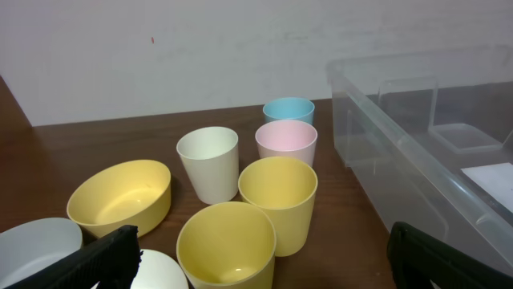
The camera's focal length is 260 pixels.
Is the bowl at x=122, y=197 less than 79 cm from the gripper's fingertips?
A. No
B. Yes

B.

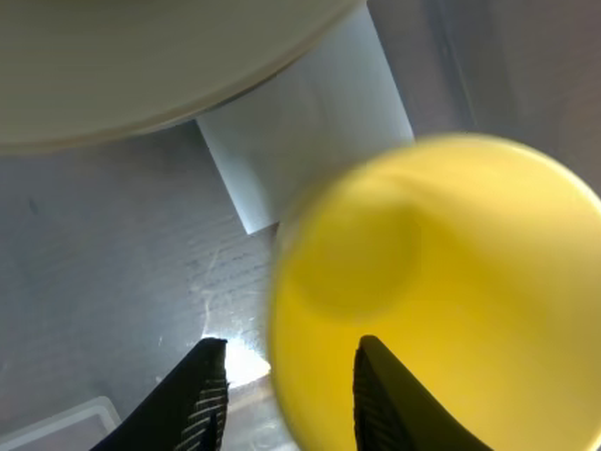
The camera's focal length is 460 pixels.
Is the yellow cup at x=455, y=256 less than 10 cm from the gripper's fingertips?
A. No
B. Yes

B.

